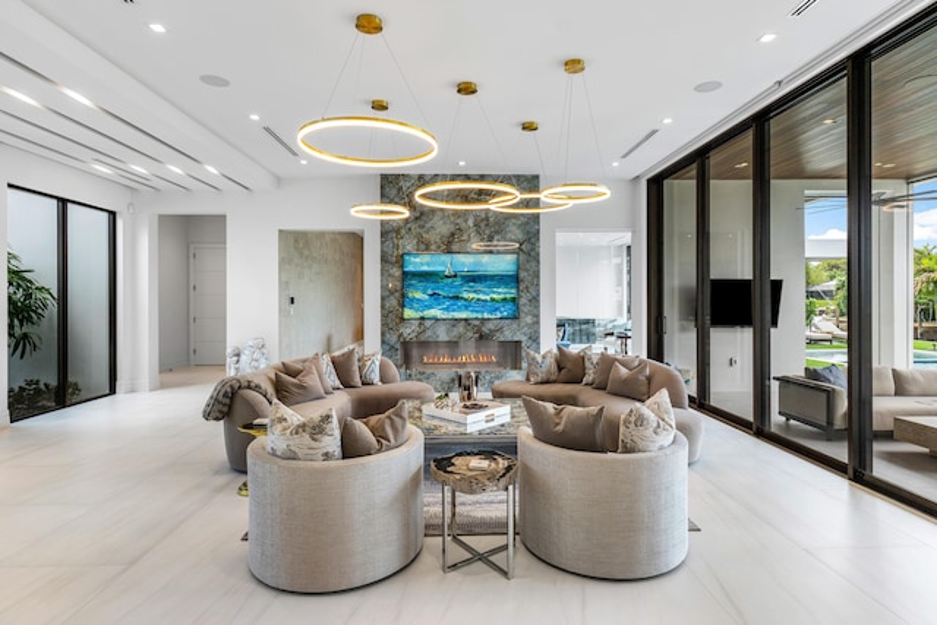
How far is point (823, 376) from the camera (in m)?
4.457
